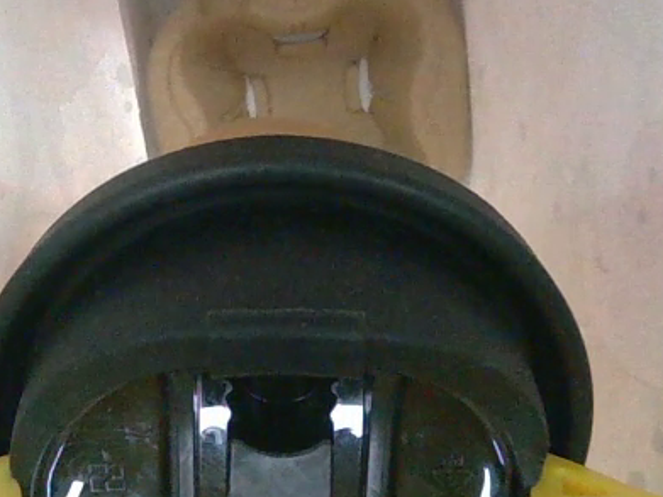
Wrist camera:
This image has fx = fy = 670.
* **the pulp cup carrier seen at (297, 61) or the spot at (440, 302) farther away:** The pulp cup carrier seen at (297, 61).
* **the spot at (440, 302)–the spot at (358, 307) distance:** 11 millimetres.
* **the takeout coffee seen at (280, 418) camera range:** 75 millimetres.
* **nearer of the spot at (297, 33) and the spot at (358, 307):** The spot at (358, 307).
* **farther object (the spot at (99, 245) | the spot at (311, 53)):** The spot at (311, 53).
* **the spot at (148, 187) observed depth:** 76 millimetres.
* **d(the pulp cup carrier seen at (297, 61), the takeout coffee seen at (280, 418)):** 200 millimetres.
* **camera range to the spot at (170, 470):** 75 millimetres.
